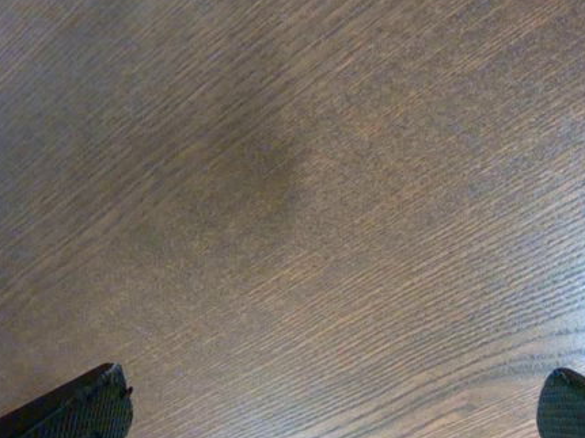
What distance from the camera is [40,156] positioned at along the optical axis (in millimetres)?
258

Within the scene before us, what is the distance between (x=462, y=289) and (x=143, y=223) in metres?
0.167

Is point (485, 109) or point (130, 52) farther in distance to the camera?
point (130, 52)

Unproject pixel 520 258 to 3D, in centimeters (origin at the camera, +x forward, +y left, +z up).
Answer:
(18.7, -10.2, -1.8)

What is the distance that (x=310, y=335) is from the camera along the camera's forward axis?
222 mm

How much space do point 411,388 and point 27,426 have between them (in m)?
0.179

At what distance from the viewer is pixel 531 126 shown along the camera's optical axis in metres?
0.179

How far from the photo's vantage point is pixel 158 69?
0.753 ft

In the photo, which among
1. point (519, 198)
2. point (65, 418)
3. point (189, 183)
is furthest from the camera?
point (189, 183)

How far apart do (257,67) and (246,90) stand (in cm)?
1.2

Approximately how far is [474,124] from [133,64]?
17.0 centimetres

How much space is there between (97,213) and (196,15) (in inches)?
4.62

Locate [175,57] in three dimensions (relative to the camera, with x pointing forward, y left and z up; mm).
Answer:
(225, 57, 80)

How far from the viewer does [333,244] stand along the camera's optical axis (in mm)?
212

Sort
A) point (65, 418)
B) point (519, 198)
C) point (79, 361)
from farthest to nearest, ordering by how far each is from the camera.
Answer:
point (79, 361) → point (519, 198) → point (65, 418)

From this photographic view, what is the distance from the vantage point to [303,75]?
207mm

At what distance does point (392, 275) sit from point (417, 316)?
0.075ft

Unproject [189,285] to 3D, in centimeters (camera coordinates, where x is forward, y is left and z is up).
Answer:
(23.9, 5.4, -3.5)

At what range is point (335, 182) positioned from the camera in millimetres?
208

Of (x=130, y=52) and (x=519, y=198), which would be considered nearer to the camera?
(x=519, y=198)

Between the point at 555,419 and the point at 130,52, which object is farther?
the point at 130,52

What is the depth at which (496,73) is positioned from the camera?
0.595 ft

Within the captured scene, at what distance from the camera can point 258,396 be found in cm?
23.5
